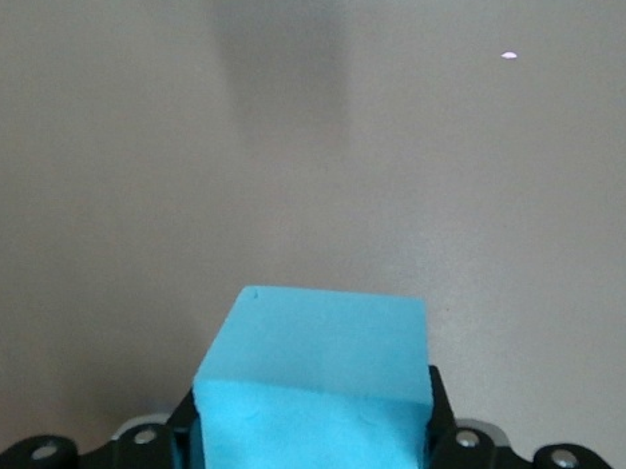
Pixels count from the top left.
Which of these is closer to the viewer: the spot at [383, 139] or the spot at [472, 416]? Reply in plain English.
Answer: Looks like the spot at [383, 139].
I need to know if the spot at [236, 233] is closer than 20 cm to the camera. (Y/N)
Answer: N
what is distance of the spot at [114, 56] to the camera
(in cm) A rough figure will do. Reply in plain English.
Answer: 33 cm.
